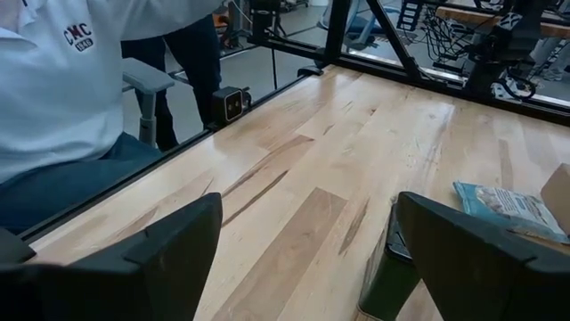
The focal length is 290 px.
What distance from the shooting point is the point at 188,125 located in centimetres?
207.6

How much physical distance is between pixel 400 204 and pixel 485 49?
27.88 inches

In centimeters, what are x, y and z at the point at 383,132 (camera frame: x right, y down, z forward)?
(17.8, -5.2, 51.9)

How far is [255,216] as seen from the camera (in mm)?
332

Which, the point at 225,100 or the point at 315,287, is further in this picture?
the point at 225,100

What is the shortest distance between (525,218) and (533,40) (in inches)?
18.36

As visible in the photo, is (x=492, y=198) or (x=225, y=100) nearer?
(x=492, y=198)

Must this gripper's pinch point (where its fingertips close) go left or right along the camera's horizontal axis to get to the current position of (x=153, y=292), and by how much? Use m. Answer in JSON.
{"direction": "left", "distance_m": 0.038}

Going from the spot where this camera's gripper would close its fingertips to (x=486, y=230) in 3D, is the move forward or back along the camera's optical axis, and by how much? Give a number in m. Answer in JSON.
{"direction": "back", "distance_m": 0.035}

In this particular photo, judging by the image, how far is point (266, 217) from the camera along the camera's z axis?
33.2 centimetres

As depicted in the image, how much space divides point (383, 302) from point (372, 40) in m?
2.63

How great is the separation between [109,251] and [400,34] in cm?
300.3

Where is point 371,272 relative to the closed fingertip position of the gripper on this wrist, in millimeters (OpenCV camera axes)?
(64, 75, 135)

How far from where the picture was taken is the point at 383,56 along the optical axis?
0.84 m

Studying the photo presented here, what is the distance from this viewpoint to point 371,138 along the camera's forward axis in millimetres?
497

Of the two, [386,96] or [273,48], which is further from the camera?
[273,48]

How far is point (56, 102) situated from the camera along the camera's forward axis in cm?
41.8

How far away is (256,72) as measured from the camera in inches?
119.86

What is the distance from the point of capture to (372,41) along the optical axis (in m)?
2.50

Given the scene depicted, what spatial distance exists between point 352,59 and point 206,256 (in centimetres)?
82.7

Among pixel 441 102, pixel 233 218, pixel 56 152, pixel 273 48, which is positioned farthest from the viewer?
pixel 273 48

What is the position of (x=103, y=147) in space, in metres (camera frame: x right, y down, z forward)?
(-0.306, -0.024, 0.491)

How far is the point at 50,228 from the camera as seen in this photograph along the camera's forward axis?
0.971 feet

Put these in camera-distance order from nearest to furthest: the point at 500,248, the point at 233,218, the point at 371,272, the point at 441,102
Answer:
the point at 500,248, the point at 371,272, the point at 233,218, the point at 441,102

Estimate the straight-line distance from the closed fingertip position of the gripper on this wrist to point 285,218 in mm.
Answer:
228

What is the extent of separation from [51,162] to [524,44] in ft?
2.91

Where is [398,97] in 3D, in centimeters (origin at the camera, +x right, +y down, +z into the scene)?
(26.0, -14.5, 65.8)
